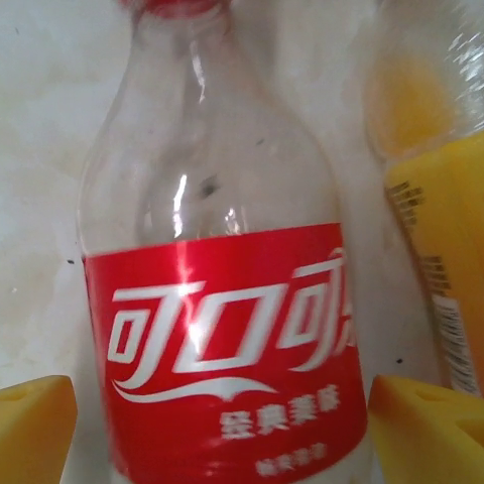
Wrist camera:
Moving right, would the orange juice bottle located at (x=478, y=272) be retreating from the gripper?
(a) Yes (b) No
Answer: a
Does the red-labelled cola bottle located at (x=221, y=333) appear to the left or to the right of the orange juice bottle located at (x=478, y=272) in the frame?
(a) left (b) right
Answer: a
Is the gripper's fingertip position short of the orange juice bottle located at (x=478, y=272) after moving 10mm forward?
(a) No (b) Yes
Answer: b
